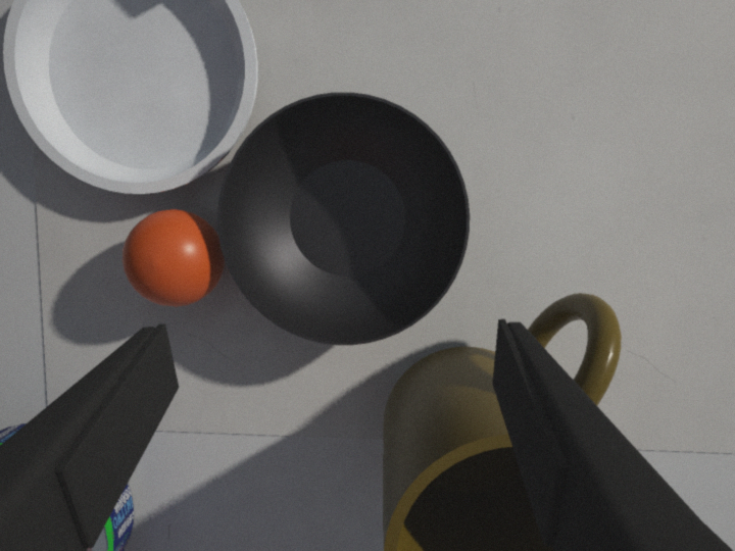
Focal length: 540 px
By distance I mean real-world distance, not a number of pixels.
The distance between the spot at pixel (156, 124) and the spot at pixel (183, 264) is 2.7 inches.
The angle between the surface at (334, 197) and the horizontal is 0 degrees.
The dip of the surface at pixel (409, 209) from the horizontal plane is 33 degrees.
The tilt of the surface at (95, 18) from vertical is 90 degrees.
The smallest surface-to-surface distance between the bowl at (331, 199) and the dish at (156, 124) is 0.4 inches.
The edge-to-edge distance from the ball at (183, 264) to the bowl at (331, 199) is 0.2 inches.
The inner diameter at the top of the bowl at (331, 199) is 3.7 inches.
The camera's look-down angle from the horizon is 81 degrees.
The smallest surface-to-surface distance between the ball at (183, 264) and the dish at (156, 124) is 0.3 inches.
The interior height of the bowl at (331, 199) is 1.3 inches.
